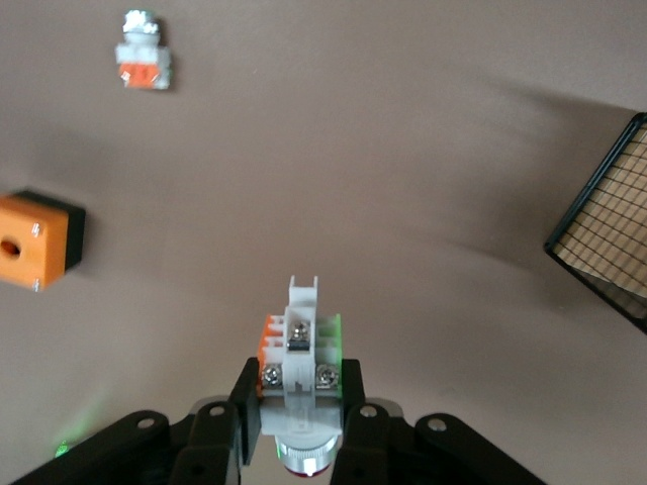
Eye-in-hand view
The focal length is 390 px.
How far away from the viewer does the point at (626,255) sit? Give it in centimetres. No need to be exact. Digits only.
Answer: 34
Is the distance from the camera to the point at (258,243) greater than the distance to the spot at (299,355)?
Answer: Yes
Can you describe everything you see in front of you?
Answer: My black gripper fingers are closed around a white part with orange and green sides, above a plain greyish-brown surface. A similar small part with an orange section lies at the upper left, and an orange and black box with a round hole is at the left edge. On the right is part of a black mesh container with a tan lining or contents.
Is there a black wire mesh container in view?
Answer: Yes, part of a black wire mesh container is in view on the right.
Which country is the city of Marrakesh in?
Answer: Marrakesh is in Morocco.
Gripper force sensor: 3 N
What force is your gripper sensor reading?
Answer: 3 N
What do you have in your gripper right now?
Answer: I'm holding a white plastic part with metal screws, orange and green sides and a silvery ring at one end.
